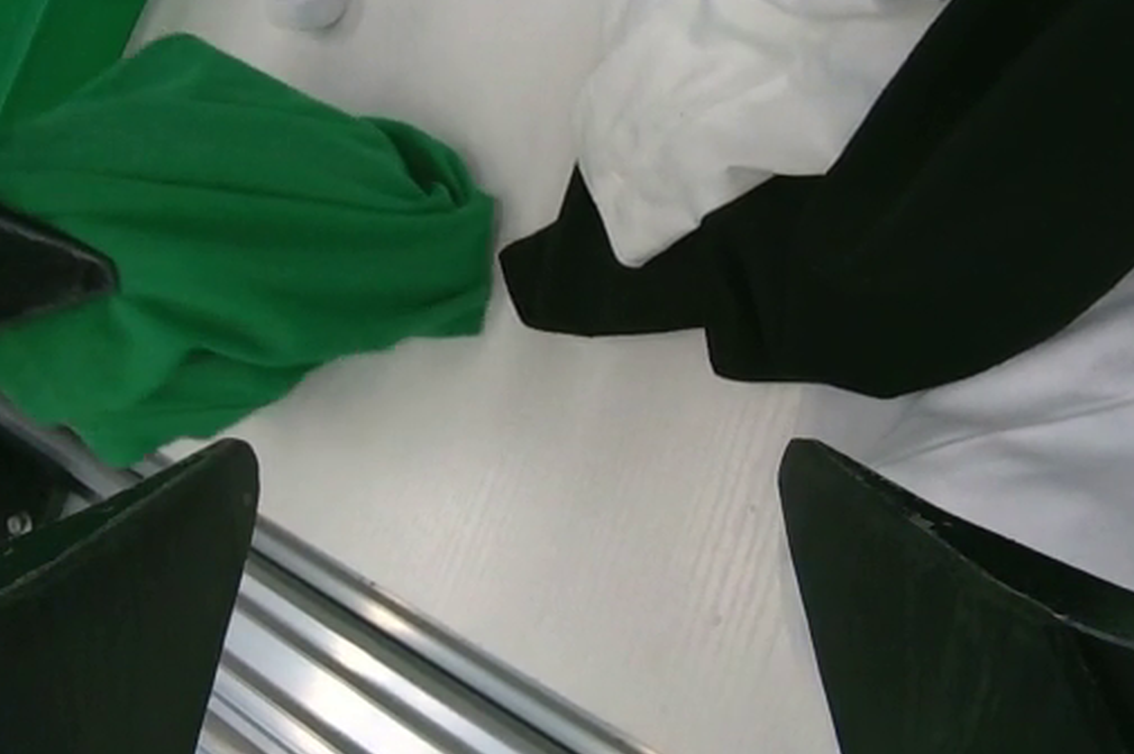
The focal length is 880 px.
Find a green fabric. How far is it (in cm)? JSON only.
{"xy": [286, 236], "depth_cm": 31.8}
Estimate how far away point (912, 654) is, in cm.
9.9
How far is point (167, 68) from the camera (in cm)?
33.0
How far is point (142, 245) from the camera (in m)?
0.29
